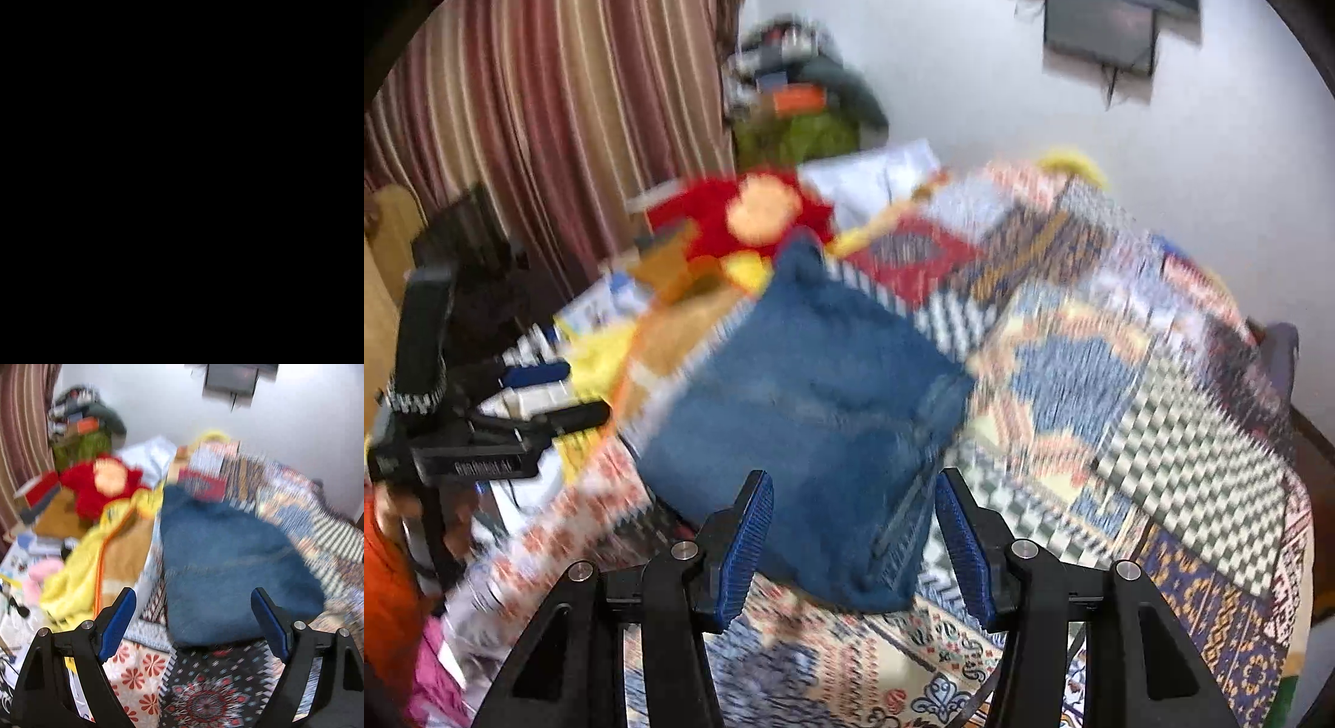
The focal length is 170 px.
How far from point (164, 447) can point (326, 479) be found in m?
1.724

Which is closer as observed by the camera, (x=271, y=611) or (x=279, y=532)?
(x=271, y=611)

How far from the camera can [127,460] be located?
733mm

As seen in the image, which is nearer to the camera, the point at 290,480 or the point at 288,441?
the point at 290,480

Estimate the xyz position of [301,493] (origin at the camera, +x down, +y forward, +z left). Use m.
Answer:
(-0.184, 0.478, -0.415)

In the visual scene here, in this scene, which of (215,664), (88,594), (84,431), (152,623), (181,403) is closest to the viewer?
(215,664)

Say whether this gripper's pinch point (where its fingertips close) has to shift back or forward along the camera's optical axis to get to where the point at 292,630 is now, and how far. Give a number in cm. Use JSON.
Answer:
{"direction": "back", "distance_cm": 6.8}

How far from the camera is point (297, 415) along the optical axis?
92.7cm

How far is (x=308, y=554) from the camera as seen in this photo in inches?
12.80

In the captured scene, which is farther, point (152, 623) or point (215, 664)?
point (152, 623)

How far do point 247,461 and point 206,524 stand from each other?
1.736ft

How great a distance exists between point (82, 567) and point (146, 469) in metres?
0.608

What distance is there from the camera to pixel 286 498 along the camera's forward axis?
44.1 cm

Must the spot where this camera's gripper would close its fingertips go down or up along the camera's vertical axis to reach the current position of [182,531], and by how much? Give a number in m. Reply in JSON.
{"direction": "up", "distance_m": 0.059}

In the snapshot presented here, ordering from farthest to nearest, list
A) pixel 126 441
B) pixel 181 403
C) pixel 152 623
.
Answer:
pixel 126 441, pixel 181 403, pixel 152 623

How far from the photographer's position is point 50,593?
0.754ft

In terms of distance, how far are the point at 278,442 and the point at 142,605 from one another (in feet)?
5.534

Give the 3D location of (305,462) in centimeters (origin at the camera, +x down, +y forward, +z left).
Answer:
(-83.5, 124.0, -122.2)

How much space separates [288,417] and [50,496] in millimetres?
1895

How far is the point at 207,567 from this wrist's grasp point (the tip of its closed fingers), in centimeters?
12.4

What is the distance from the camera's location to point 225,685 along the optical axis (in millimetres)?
168

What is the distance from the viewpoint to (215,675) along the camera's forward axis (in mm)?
186

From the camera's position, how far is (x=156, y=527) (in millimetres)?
323

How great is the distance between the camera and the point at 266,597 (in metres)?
0.089

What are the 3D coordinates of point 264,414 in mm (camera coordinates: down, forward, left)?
(-1148, 1036, -694)

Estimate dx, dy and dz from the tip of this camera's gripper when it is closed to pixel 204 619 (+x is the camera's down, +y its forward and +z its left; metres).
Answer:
(0.058, 0.068, -0.019)

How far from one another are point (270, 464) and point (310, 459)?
43.19 inches
